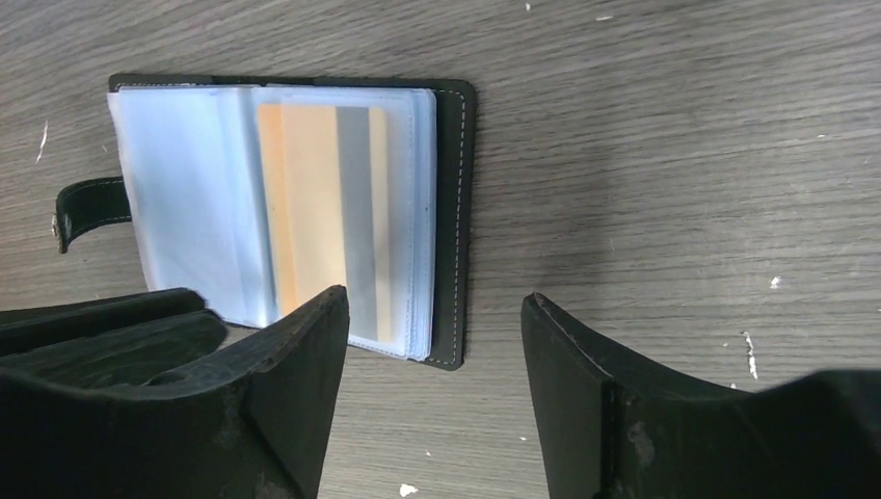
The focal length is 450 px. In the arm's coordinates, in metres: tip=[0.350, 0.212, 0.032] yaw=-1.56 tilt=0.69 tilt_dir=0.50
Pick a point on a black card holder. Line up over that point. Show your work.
Black card holder: at (78, 218)
Spot straight below the gripper: (447, 288)
Gap right in the image ≈ -0.153 m
Gap up in the image ≈ 0.018 m
Image right, in the arm's axes = (cos(yaw), sin(yaw)) = (cos(-1.56), sin(-1.56)) = (0.011, -1.000)
Image up, in the arm's axes = (-sin(yaw), cos(yaw)) = (1.000, 0.011)
Move = gap right × image right + gap up × image up = -0.153 × (0.011, -1.000) + 0.018 × (1.000, 0.011) = (0.016, 0.153) m
New position = tip + move = (0.350, 0.212) + (0.016, 0.153) = (0.366, 0.365) m
Distance to move = √(0.016² + 0.153²) = 0.154 m
Lined up before moving (within 0.02 m)? 0.154 ≥ 0.02, so no
